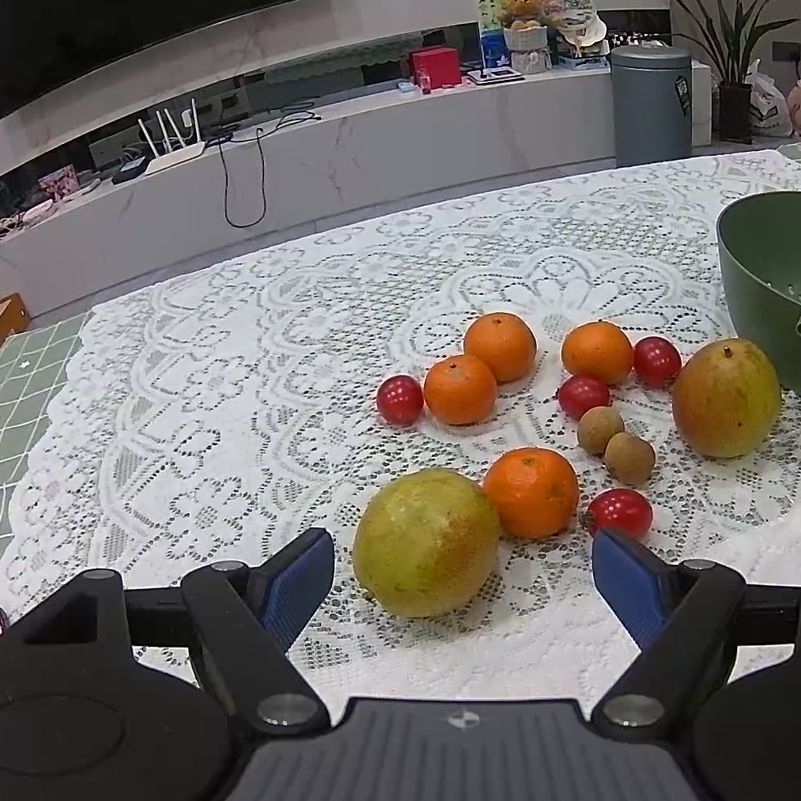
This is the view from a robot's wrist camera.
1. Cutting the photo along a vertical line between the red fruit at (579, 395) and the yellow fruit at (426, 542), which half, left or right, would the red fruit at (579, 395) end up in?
right
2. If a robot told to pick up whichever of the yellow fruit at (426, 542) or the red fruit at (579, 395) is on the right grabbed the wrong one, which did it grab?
the yellow fruit
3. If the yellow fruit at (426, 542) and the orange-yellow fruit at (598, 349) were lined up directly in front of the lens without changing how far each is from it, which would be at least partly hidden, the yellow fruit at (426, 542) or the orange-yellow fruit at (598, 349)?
the orange-yellow fruit
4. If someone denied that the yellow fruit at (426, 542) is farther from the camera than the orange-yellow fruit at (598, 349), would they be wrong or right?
right
